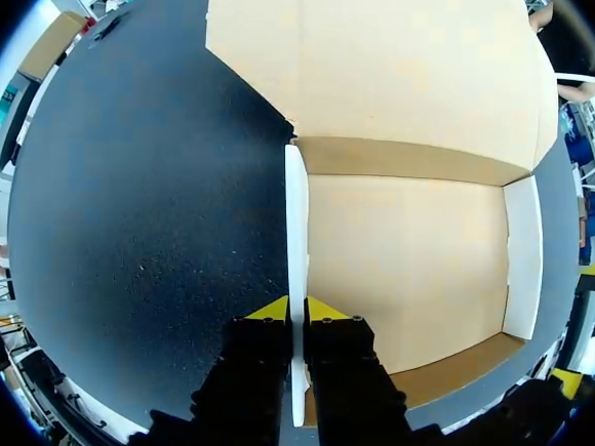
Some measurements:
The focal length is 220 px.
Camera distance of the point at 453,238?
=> Along the camera's viewing axis, the point at 453,238 is 0.118 metres out.
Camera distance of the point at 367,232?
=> Along the camera's viewing axis, the point at 367,232 is 0.117 metres out.
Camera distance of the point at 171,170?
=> Along the camera's viewing axis, the point at 171,170 is 0.120 metres out.
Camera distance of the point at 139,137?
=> Along the camera's viewing axis, the point at 139,137 is 0.121 metres out.
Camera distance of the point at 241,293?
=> Along the camera's viewing axis, the point at 241,293 is 0.115 metres out.
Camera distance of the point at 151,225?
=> Along the camera's viewing axis, the point at 151,225 is 0.116 metres out.
